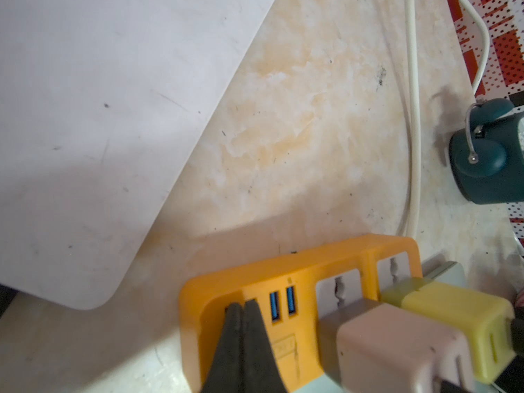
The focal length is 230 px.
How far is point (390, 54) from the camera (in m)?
0.232
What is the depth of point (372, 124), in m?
0.205
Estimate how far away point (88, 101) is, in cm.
9.5
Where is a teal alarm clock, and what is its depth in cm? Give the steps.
Pixel: (500, 153)
Edge pixels: (497, 99), (504, 202)
Size in pixels = √((504 − 497)² + (202 − 99)²) = 103 px
Actual size ≈ 9.8 cm
Distance from the camera = focal length × actual size ÷ size in pixels = 230 × 9.8 ÷ 103 = 21.9 cm
